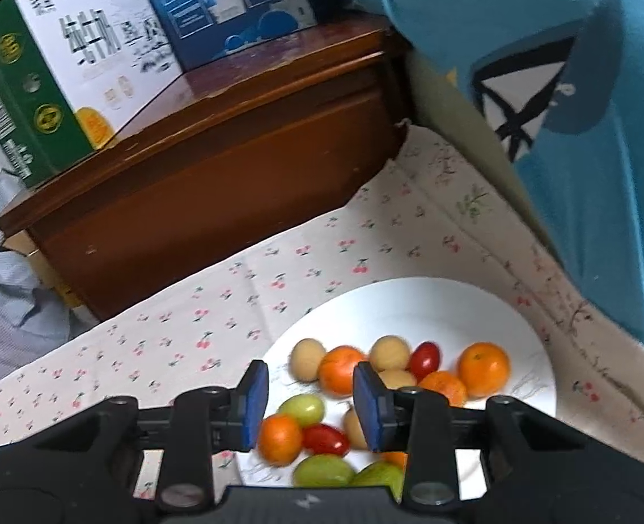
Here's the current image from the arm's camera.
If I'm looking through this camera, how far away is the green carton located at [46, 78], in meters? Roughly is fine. about 0.31 m
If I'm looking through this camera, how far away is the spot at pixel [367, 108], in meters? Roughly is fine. about 0.39 m
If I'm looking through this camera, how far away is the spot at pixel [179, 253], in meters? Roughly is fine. about 0.46 m
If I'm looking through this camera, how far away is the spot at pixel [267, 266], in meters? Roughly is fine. about 0.41 m
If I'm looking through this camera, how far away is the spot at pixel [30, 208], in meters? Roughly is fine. about 0.38 m
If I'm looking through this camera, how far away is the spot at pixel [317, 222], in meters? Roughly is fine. about 0.42 m
